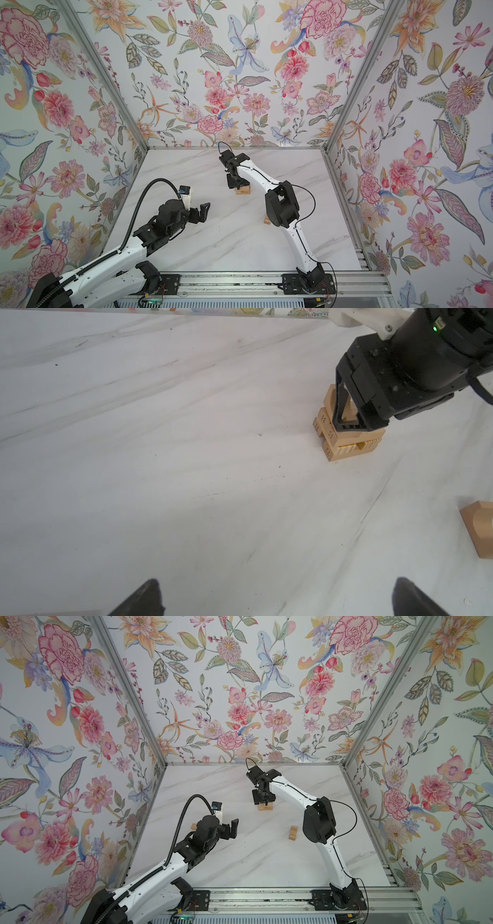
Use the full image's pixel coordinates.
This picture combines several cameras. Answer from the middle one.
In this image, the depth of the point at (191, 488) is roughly 11 inches.
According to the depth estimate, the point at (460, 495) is 12 inches from the camera.
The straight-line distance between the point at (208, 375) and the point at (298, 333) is 9 inches.
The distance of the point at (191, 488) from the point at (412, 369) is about 9 inches.
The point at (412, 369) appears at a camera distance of 6 inches.
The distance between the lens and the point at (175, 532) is 10 inches.
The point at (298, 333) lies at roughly 18 inches from the camera.
